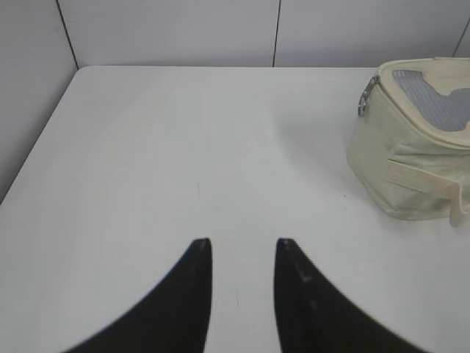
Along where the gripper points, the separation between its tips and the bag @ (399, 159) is 28.3 centimeters.
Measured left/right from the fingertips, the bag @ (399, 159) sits 17.9 centimeters right.
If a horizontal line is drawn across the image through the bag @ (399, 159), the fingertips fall below it.
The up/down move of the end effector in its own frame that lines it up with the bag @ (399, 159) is 6.4 centimeters down.
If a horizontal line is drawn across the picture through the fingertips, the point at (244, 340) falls below it.
